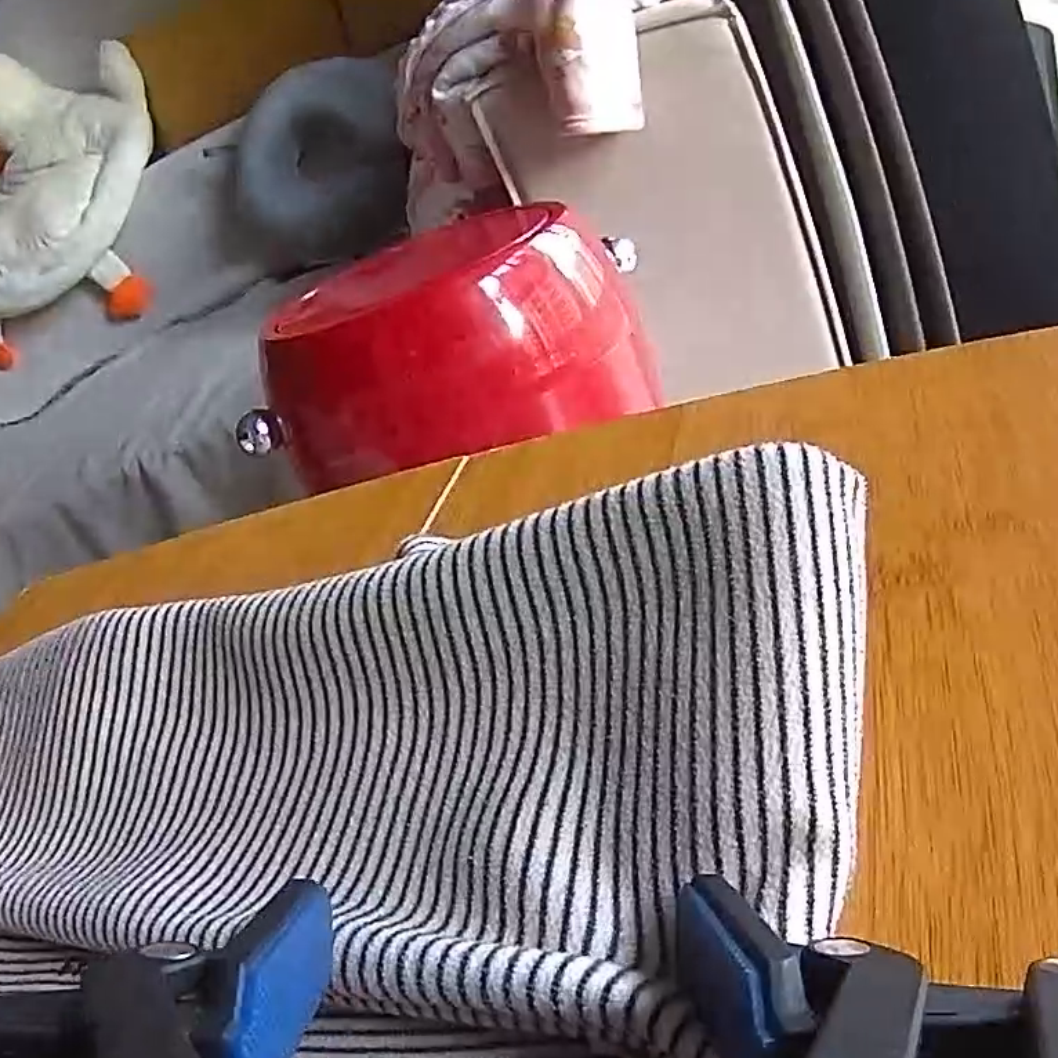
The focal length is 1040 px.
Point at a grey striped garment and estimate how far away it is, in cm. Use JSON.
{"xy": [499, 738], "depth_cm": 17.5}
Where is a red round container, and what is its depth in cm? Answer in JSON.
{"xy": [499, 326], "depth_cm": 59.6}
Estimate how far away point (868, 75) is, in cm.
87.9
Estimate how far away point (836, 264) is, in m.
0.939
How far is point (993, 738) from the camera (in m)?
0.184
